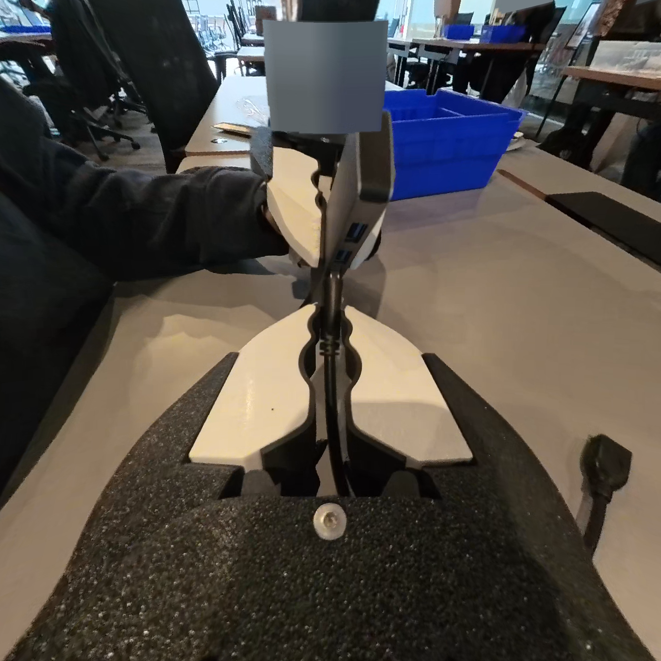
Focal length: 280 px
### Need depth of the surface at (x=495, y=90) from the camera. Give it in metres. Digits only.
2.6

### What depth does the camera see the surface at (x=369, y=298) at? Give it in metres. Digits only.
0.3

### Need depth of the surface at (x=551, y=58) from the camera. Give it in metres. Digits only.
3.0

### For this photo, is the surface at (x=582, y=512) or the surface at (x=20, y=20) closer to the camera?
surface at (x=582, y=512)

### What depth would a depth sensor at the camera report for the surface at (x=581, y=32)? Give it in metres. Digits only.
2.5

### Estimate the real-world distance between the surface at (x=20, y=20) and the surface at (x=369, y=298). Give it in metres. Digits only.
5.4

